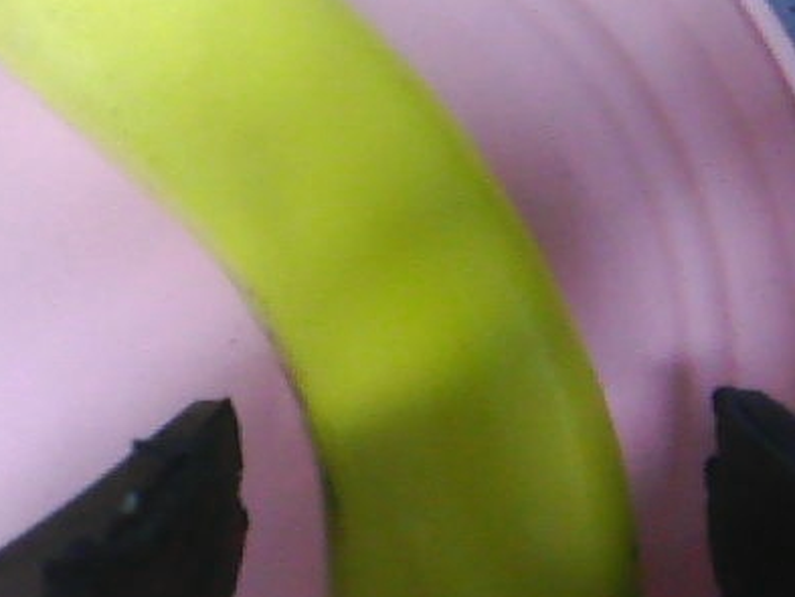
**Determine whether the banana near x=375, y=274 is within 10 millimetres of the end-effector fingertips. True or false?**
False.

